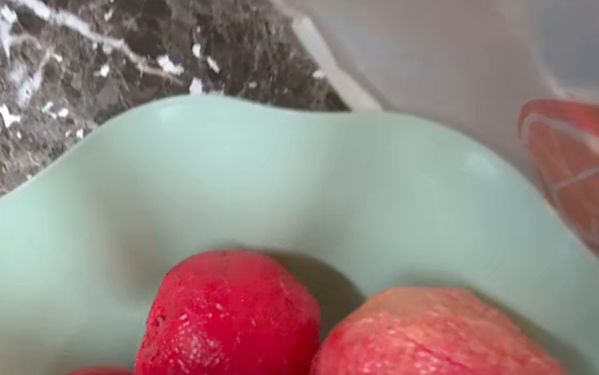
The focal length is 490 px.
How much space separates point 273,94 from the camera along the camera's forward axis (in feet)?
0.693

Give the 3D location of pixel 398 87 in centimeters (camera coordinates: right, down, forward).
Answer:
(3.4, -3.4, 21.5)

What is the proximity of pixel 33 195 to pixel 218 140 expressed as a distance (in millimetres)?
57

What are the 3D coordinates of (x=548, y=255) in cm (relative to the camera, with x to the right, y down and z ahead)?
(5.7, 1.7, 14.1)

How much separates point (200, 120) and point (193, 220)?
2.9cm

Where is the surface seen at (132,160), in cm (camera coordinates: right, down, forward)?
(-5.0, -0.8, 14.1)

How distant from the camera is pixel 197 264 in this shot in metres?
0.147

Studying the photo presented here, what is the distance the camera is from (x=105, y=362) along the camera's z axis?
16.4 centimetres

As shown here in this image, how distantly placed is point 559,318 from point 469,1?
125 mm

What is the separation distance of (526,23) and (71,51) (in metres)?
0.179

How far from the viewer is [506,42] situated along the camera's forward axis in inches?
8.70

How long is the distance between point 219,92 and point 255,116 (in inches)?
2.96

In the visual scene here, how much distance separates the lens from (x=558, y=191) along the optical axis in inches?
8.28

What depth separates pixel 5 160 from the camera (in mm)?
196

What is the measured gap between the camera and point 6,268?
5.19 inches

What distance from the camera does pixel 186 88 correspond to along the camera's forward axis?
0.209 meters

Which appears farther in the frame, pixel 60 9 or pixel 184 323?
pixel 60 9

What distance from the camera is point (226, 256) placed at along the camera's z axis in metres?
0.149

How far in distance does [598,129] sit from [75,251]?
18.8 centimetres

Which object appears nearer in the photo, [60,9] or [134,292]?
[134,292]
